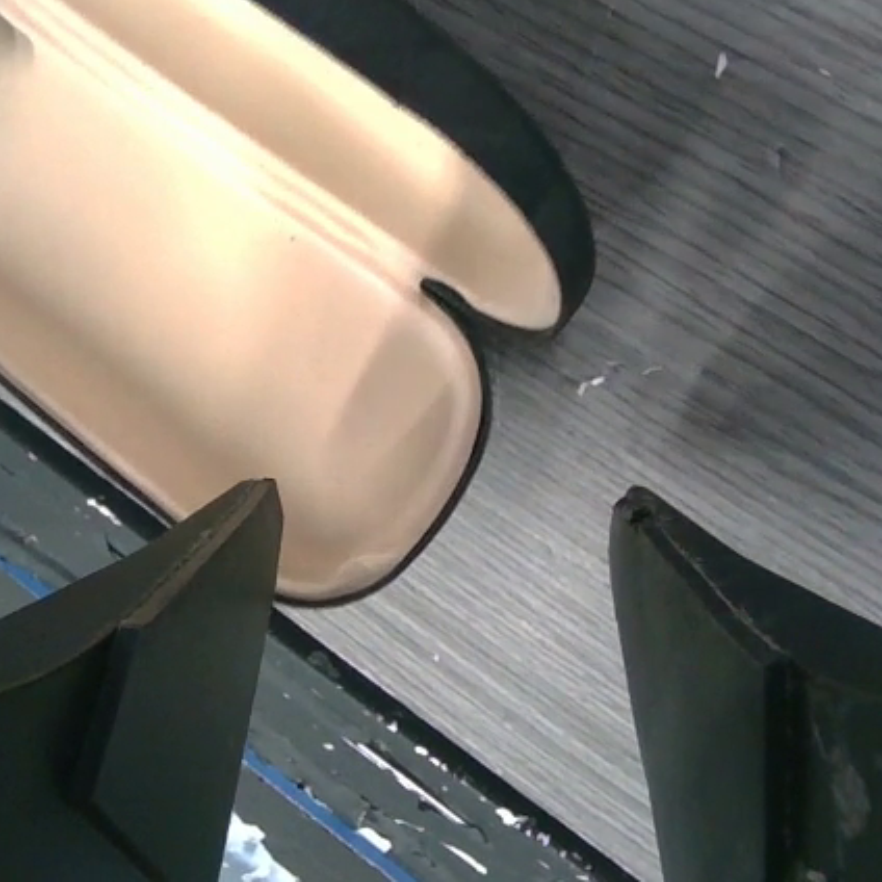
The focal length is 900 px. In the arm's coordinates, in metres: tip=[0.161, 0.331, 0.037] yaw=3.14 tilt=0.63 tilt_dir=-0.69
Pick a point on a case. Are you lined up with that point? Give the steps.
Case: at (211, 242)
Where the gripper would land if it went straight down: (465, 473)
Error right in the image: about -0.056 m
Error up in the image: about 0.032 m
Image right, in the arm's axes = (cos(yaw), sin(yaw)) = (cos(3.14), sin(3.14)) = (-1.000, 0.002)
Image up, in the arm's axes = (-sin(yaw), cos(yaw)) = (-0.002, -1.000)
Move = error right * image right + error up * image up = -0.056 * (-1.000, 0.002) + 0.032 * (-0.002, -1.000) = (0.056, -0.032) m
Goal = tip + move = (0.161, 0.331) + (0.056, -0.032) = (0.217, 0.299) m
Distance to move = sqrt(0.056^2 + (-0.032)^2) = 0.064 m
Lined up (within 0.02 m)? 0.064 >= 0.02, so no
